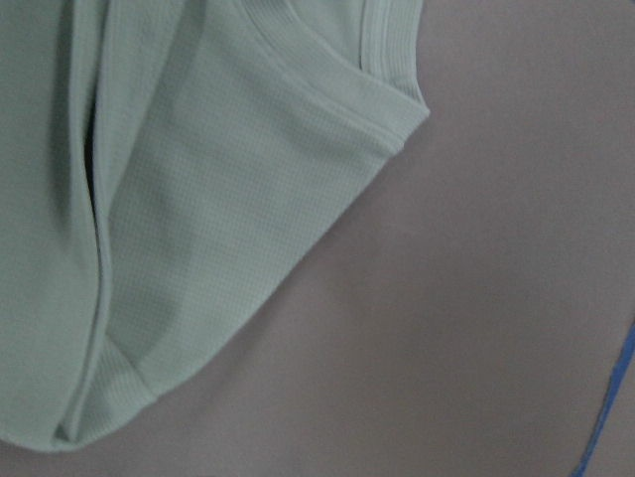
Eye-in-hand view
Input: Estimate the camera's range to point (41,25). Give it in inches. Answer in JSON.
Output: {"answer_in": 6.7}
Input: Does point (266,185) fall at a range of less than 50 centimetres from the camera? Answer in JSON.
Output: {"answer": true}
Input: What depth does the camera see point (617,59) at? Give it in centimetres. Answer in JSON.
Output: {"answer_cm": 24.0}
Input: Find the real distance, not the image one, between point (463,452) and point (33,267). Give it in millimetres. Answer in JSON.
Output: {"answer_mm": 227}
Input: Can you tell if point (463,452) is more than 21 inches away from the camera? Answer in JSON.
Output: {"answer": false}
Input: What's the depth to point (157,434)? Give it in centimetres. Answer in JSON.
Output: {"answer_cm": 20.1}
